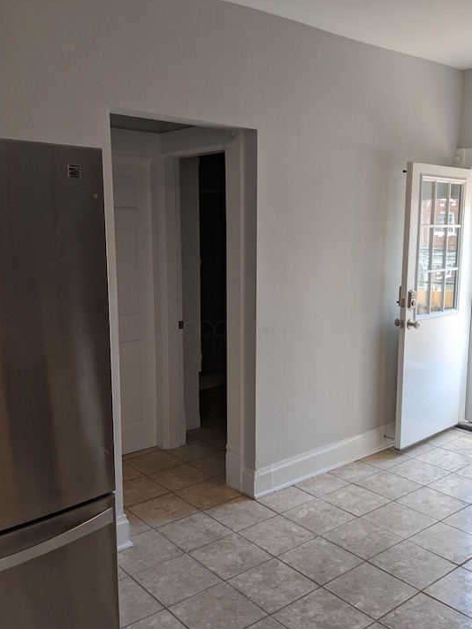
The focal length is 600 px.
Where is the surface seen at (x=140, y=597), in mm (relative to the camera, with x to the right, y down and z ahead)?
(-419, 1249, 2595)

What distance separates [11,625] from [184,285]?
2920mm

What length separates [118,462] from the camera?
2.92 metres

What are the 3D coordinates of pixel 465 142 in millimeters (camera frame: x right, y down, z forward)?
(1734, -1299, 4526)

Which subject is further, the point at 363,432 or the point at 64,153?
the point at 363,432

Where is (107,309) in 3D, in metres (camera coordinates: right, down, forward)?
(-0.41, -0.02, 1.90)

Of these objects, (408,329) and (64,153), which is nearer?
(64,153)

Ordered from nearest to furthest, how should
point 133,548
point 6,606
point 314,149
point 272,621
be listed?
point 6,606 < point 272,621 < point 133,548 < point 314,149

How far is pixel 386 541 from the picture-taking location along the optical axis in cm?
305

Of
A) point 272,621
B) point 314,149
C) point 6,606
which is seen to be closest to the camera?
point 6,606

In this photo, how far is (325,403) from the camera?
383 centimetres

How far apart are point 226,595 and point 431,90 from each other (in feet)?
11.7

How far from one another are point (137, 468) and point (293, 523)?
1.21 m

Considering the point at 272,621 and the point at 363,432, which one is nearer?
the point at 272,621

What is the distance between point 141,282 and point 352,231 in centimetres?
145

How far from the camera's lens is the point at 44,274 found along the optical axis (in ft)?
5.66

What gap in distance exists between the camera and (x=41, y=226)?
1.71 m

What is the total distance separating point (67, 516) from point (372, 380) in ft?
8.93

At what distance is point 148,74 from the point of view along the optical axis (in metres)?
2.77

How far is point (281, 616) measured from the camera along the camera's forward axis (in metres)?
2.47

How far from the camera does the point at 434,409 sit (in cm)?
440

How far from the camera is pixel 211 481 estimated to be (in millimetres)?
3734

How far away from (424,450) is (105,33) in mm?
3367
